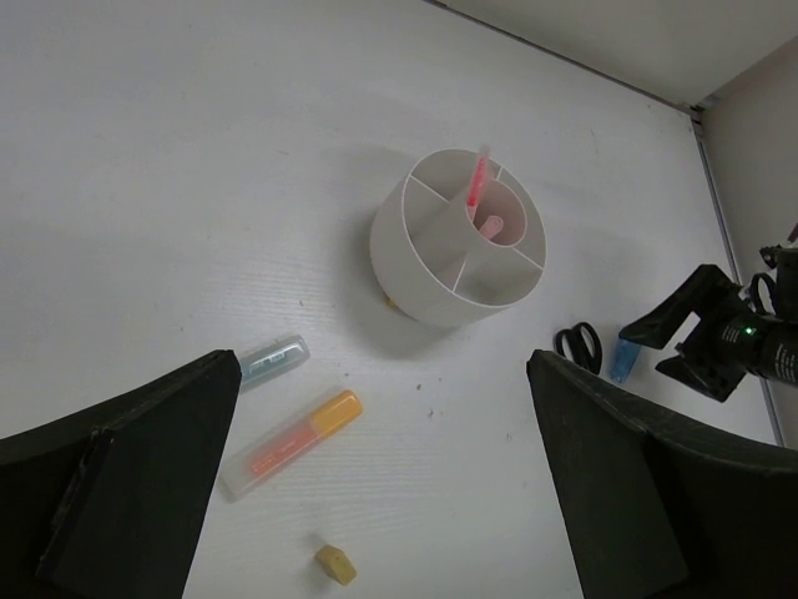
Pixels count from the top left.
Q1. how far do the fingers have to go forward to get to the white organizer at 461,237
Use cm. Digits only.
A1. 20.8

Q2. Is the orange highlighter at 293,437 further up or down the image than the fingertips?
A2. down

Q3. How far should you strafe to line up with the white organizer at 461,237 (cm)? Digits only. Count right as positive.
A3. 5.4

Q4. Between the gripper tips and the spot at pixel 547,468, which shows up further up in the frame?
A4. the gripper tips

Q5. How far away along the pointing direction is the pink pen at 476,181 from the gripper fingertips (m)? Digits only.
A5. 0.221

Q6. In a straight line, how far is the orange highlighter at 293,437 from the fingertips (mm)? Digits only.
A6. 254

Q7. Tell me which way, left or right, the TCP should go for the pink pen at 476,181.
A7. right

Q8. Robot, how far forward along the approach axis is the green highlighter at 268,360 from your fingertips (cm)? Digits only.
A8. 12.8

